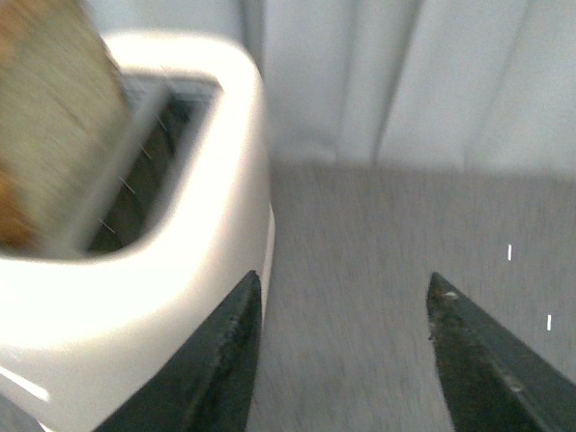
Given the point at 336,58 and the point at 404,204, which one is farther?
the point at 404,204

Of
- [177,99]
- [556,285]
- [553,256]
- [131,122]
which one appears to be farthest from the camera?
[553,256]

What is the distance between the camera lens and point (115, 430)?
58mm

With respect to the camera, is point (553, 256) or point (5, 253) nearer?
point (5, 253)

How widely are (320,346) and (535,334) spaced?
0.565ft

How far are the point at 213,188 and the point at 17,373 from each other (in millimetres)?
103

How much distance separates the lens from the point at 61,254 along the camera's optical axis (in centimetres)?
15.6

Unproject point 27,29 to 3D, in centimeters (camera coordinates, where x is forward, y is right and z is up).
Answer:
(14.2, -8.9, 6.3)

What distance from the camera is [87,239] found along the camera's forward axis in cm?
16.7

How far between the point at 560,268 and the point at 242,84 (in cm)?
32.8

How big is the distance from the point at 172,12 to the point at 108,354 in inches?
12.10

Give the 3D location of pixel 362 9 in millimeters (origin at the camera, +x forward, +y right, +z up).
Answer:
(342, 62, 173)

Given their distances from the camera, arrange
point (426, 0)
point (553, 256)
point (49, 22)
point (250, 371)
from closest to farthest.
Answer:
point (250, 371)
point (49, 22)
point (426, 0)
point (553, 256)

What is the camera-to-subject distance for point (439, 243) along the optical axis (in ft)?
1.267

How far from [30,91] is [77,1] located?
0.150 ft

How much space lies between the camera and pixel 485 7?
0.315 metres

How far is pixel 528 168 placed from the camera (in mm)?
440

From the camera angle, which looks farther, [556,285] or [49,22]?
[556,285]

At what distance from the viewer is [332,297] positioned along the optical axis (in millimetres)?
340

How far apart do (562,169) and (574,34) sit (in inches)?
6.08

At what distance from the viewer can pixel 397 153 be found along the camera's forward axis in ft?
1.435

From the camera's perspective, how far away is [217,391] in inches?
2.65

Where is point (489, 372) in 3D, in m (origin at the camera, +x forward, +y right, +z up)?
(0.072, 0.036, -0.028)
